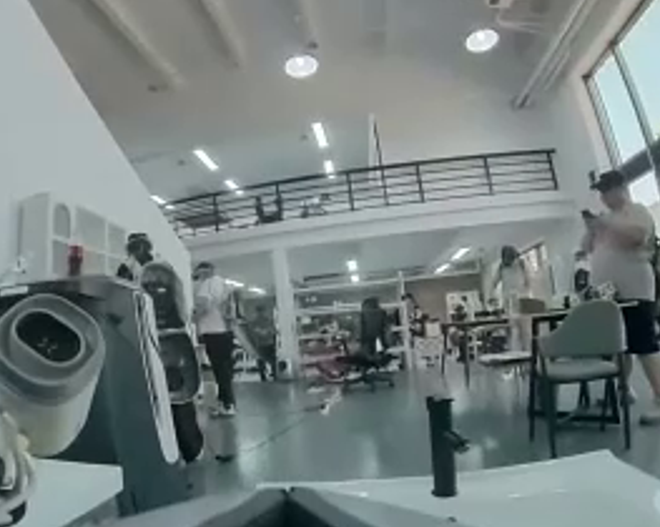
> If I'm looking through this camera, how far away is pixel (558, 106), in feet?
18.8 ft
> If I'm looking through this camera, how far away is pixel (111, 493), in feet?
2.2 ft
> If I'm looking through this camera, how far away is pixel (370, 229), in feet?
20.4 ft
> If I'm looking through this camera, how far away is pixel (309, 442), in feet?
8.0 ft
